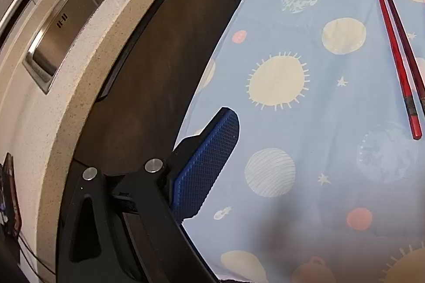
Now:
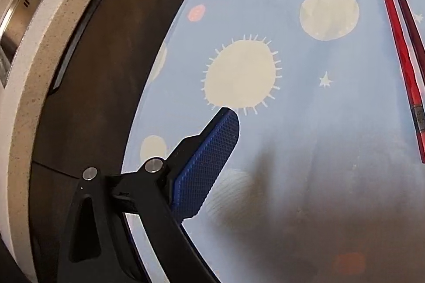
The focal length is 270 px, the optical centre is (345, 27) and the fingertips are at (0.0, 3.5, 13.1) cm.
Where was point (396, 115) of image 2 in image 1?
[394, 105]
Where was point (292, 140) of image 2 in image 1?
[316, 126]
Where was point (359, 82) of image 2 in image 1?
[366, 83]
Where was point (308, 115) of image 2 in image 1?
[328, 107]
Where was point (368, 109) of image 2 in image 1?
[373, 101]
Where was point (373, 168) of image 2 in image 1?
[377, 142]
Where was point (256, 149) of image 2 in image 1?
[289, 133]
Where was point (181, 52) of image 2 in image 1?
[227, 66]
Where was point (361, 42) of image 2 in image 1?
[367, 54]
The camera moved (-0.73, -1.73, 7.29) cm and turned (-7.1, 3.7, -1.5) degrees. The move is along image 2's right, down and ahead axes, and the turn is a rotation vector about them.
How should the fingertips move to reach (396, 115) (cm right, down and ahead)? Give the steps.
Same point in image 1: (394, 105)
Lens distortion: small
Without the rotation = (394, 105) rotated by (7.1, -3.7, 1.5) degrees = (374, 70)
Disparity in y = 70 - 115 = -45 px
Pixels from centre = 70 - 27 = 43 px
Depth = (focal length * move down - pixels from centre * move ahead) / disparity = (270 * (-1.73) - 43 * 7.29) / (-45) = (-467.1 - 313.47) / (-45) = -780.57 / (-45) = 17.3 cm
Right of the camera ~ 3.4 cm
Down from the camera ~ 5.9 cm
Offset = (right, down, depth) - fingertips = (3.4, 5.9, 17.3) - (0.0, 3.5, 13.1) = (3.4, 2.4, 4.2) cm
Would the fingertips close on that exact spot? no
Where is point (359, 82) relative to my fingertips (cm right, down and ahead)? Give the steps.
Same point in image 1: (366, 83)
Lens distortion: small
Without the rotation = (366, 83) rotated by (7.1, -3.7, 1.5) degrees = (347, 49)
Disparity in y = 49 - 82 = -33 px
Pixels from centre = 49 - 27 = 22 px
Depth = (focal length * move down - pixels from centre * move ahead) / disparity = (270 * (-1.73) - 22 * 7.29) / (-33) = (-467.1 - 160.38) / (-33) = -627.48 / (-33) = 19.0 cm
Right of the camera = (x - centre x) * depth / focal length = (359 - 345) * 19.0 / 270 = 1.0 cm
Down from the camera = (y - centre y) * depth / focal length = (82 - 27) * 19.0 / 270 = 3.9 cm
Offset = (right, down, depth) - fingertips = (1.0, 3.9, 19.0) - (0.0, 3.5, 13.1) = (1.0, 0.4, 5.9) cm
Would the fingertips close on that exact spot? no
